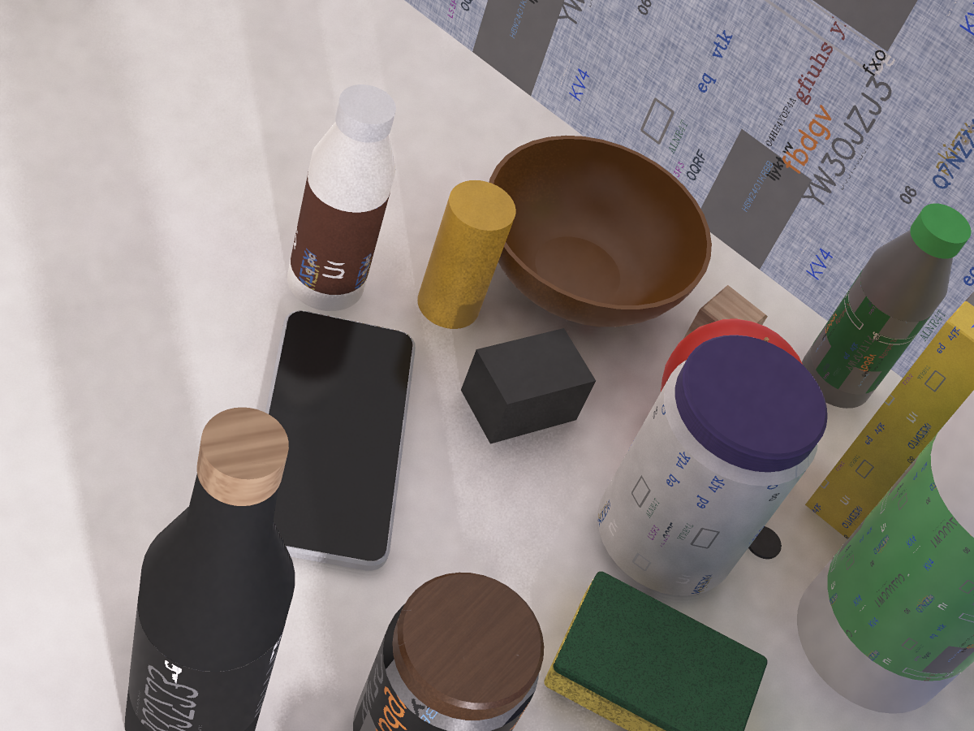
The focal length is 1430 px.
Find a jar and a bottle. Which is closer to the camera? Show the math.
Jar: pixel (711, 464), depth ≈ 68.4 cm
Bottle: pixel (344, 201), depth ≈ 76.8 cm
Depths: 68.4 < 76.8
Closer: jar
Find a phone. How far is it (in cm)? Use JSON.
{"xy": [340, 436], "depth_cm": 77.6}
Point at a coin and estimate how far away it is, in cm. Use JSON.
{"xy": [766, 544], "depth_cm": 80.9}
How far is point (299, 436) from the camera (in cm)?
76.9
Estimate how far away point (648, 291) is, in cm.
89.7
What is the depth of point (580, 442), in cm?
82.4
